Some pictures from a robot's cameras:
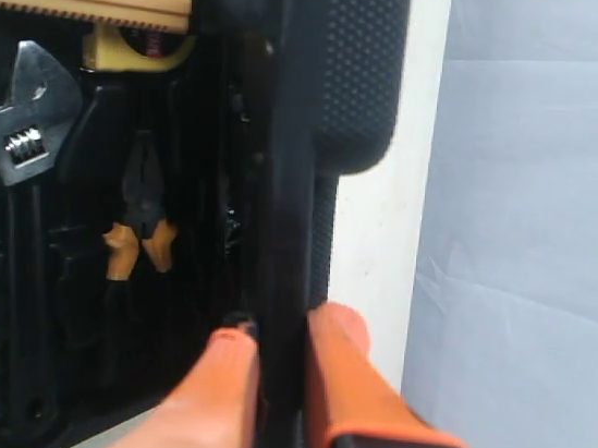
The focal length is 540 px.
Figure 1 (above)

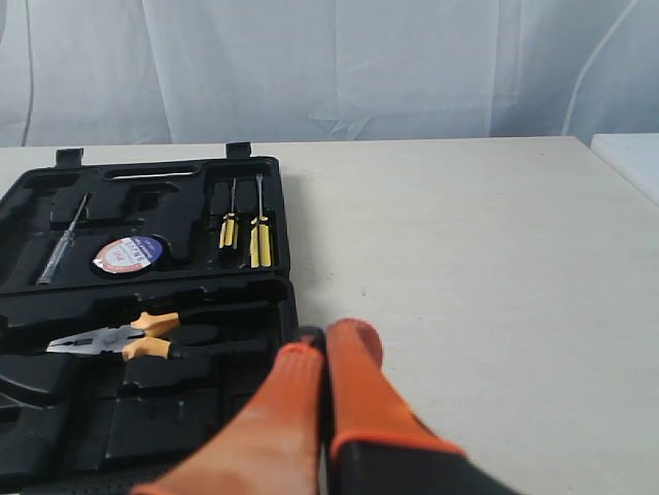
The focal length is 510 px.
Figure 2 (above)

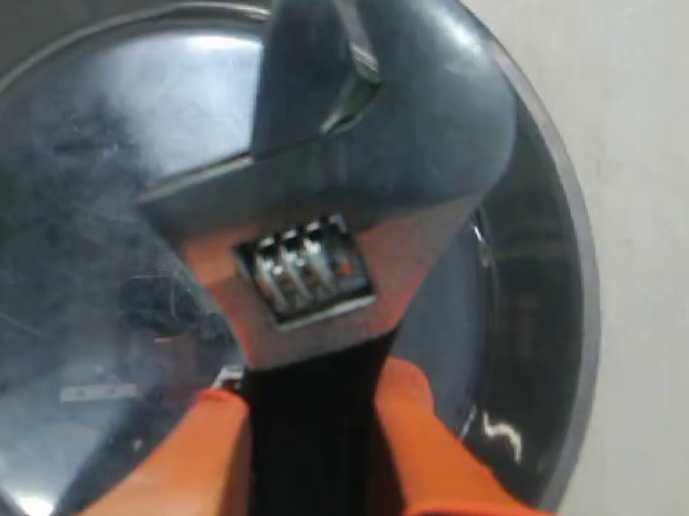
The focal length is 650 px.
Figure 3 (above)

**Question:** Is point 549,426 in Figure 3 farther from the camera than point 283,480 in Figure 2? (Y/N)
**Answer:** Y

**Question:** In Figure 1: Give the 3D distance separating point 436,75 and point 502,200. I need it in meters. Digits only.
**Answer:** 0.176

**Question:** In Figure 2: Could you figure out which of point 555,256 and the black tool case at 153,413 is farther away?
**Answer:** point 555,256

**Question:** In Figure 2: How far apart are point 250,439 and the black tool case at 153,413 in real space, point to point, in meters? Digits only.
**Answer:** 0.270

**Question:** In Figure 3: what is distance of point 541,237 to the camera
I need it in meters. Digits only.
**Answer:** 0.226

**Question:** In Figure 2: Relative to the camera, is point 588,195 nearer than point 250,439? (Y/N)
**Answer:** N

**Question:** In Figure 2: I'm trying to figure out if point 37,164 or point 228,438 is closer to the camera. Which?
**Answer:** point 228,438

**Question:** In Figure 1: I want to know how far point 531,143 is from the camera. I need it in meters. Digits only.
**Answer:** 0.605

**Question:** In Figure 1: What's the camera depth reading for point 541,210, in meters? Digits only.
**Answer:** 0.609

